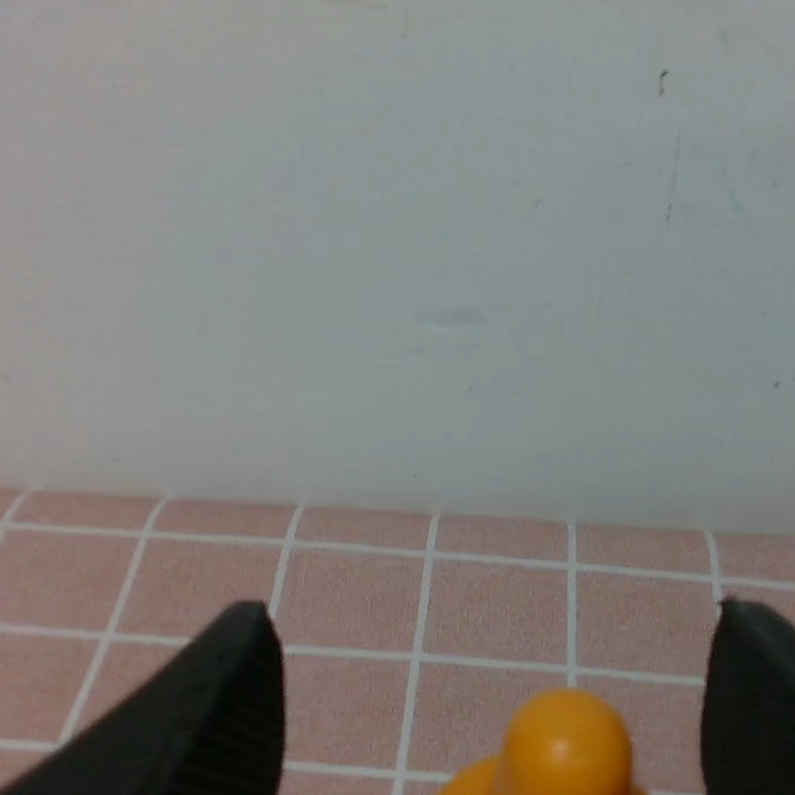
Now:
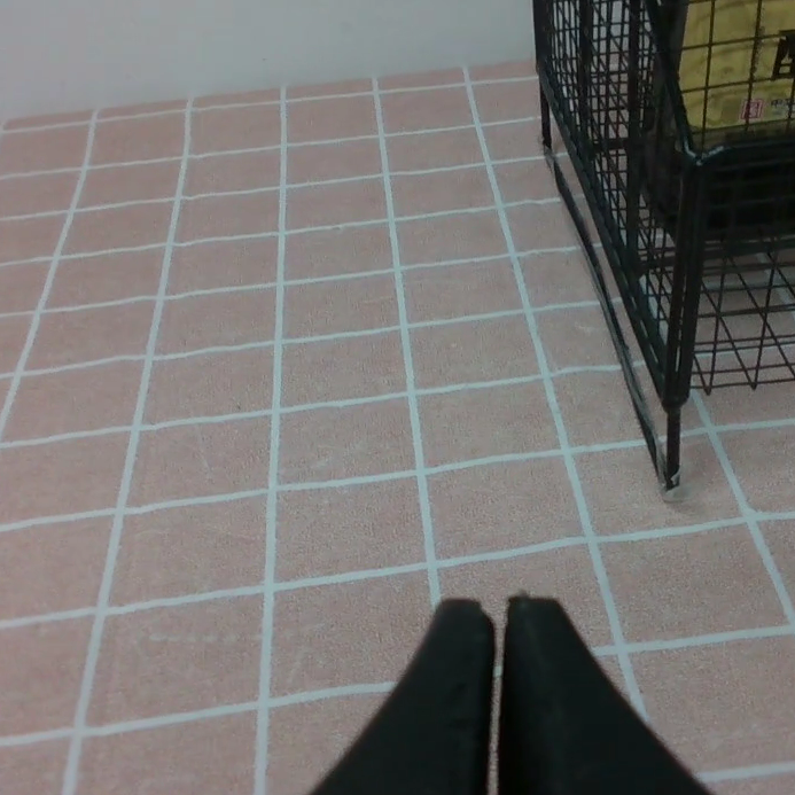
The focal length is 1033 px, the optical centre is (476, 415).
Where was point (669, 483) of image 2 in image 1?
out of view
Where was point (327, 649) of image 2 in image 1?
out of view
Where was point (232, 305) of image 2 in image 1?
out of view
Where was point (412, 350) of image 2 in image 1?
out of view
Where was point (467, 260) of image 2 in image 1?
out of view
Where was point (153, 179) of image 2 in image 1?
hidden
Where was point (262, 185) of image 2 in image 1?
[366, 761]
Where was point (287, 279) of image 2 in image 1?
out of view
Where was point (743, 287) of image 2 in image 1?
out of view
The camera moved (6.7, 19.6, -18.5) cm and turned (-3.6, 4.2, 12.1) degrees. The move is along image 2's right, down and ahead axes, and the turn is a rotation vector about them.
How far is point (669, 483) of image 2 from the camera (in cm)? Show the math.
Same point in image 1: out of view, so can't triangulate
Depth by eye: about 32.3 cm
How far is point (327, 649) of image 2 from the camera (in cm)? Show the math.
Same point in image 1: out of view, so can't triangulate
Depth by eye: about 29.1 cm
